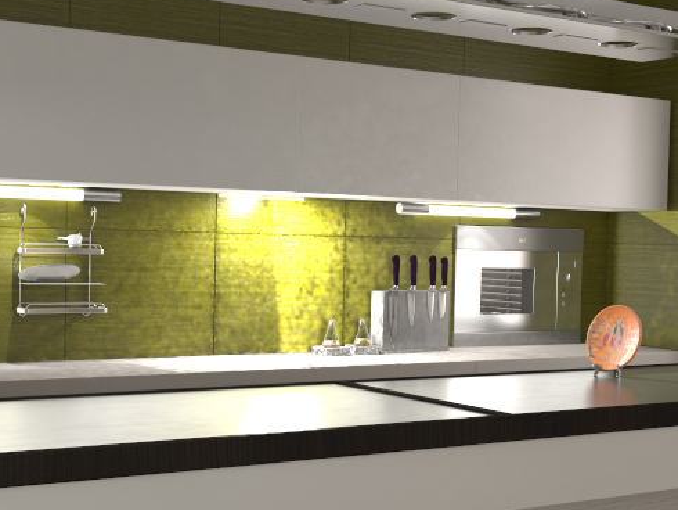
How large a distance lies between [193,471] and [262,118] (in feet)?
6.31

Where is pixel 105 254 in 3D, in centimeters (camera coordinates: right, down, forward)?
(-74, 0, 392)

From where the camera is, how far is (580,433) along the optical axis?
2571mm

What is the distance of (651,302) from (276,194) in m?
1.71

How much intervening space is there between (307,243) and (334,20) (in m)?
0.80

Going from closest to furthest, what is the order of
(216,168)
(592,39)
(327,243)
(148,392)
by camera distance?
(148,392)
(592,39)
(216,168)
(327,243)

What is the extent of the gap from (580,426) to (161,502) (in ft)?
3.15

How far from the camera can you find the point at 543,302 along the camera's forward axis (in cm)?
492

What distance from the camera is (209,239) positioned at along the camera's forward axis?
4.12 meters

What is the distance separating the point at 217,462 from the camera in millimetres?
2106

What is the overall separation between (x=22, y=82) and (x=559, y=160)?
79.5 inches

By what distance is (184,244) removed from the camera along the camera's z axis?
13.4 feet

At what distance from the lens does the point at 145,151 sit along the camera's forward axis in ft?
11.9

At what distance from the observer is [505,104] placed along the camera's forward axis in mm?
4377

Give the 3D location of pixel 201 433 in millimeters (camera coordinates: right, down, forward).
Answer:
(-245, 317, 2180)

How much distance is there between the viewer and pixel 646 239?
16.2 feet

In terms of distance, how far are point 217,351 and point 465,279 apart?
108 cm

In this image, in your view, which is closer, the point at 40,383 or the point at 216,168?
the point at 40,383

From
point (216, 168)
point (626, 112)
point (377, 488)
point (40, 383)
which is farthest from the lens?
point (626, 112)

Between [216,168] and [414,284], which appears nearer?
[216,168]

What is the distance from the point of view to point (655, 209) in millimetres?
4805

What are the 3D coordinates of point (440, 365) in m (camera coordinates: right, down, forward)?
(0.34, 0.37, 4.08)
